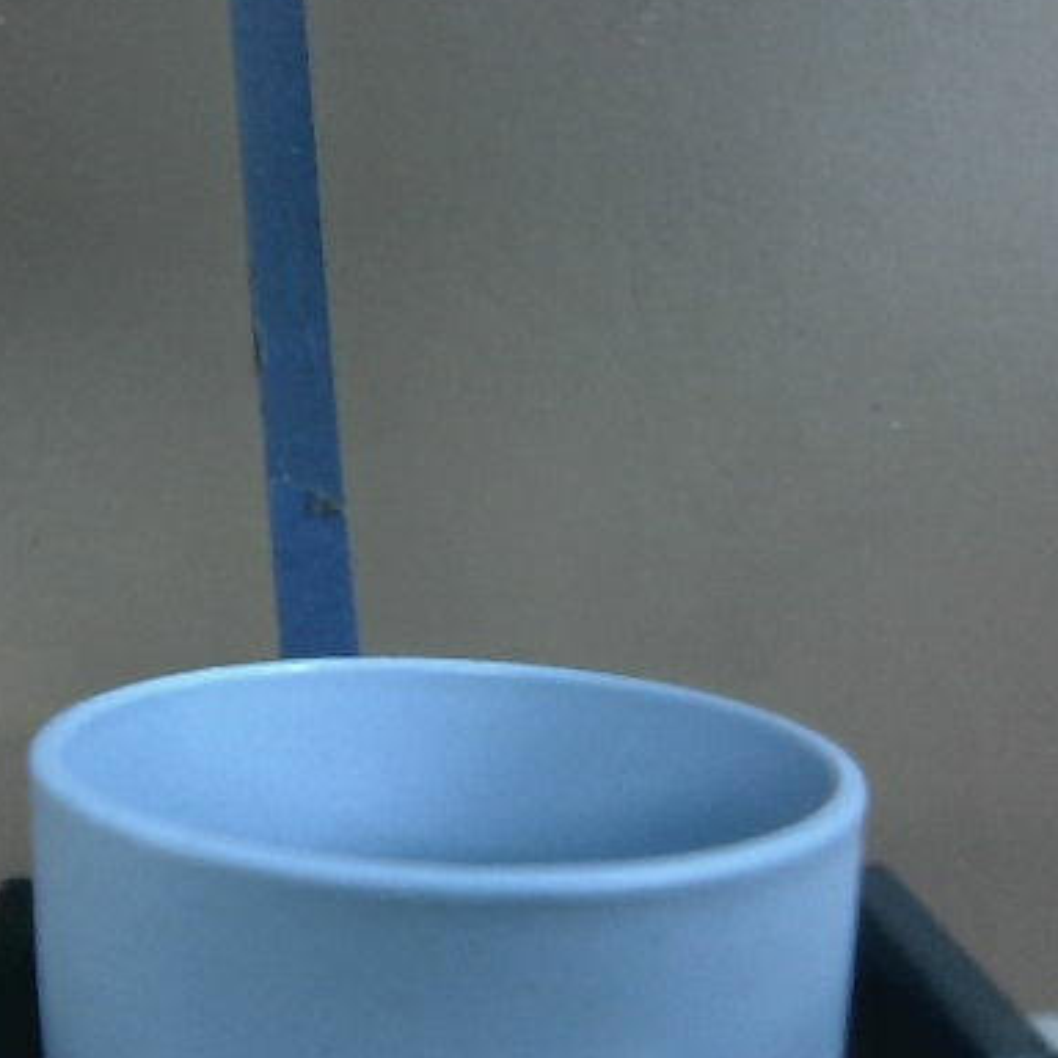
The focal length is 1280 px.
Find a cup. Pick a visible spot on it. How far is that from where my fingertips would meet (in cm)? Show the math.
Where the fingertips would meet: at (436, 908), depth ≈ 16.0 cm
Cup: at (433, 943), depth ≈ 9.7 cm
Forward = object depth − fingertip depth = 9.7 − 16.0 = -6.3 cm
Right of the fingertips ≈ -0.5 cm
Down from the fingertips ≈ -2.0 cm
Total distance = √(forward² + right² + down²) = √((-6.3)² + (-0.5)² + (-2.0)²) = 6.6 cm
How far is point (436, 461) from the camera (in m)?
0.170
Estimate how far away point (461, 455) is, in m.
0.171
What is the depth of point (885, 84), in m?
0.183
